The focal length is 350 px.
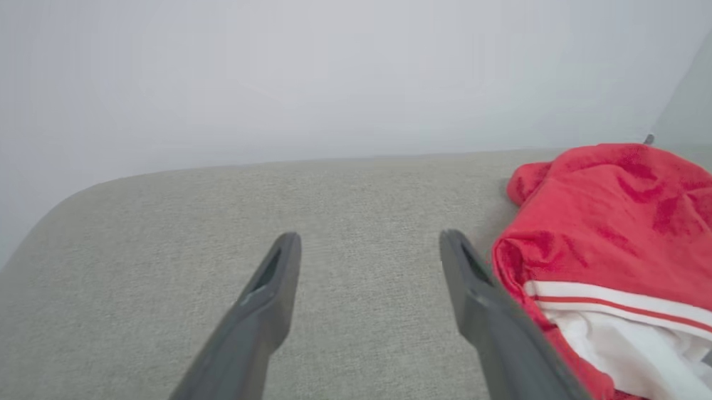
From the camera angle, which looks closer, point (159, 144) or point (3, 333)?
point (3, 333)

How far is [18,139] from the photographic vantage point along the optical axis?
1.600 feet

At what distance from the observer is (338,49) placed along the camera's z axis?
0.483 m

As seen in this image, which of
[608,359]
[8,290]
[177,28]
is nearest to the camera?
[608,359]

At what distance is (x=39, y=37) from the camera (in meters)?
0.415

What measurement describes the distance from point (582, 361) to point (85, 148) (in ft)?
2.071

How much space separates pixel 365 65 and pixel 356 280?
13.45 inches

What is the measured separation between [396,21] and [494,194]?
0.916 ft

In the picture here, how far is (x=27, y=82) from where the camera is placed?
44.5cm

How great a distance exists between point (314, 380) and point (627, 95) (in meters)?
0.749

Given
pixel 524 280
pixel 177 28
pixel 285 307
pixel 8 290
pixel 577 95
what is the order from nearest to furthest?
pixel 285 307, pixel 524 280, pixel 8 290, pixel 177 28, pixel 577 95

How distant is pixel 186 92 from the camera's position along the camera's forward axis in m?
0.484

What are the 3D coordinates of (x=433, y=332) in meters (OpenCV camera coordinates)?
(0.055, 0.095, 0.250)

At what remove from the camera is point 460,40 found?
1.662 feet

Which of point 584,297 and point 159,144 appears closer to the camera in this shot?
point 584,297

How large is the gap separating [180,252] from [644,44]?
0.780 m

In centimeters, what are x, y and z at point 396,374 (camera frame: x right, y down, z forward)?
(2.6, 11.4, 22.9)

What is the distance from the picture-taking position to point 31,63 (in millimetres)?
432

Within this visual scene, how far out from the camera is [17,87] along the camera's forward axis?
17.58 inches

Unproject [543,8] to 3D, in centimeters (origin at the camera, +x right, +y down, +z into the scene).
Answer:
(28.2, -28.9, 49.9)

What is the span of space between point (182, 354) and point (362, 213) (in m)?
0.189

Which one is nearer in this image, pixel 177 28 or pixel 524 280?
pixel 524 280

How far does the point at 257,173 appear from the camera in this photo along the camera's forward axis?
419 millimetres
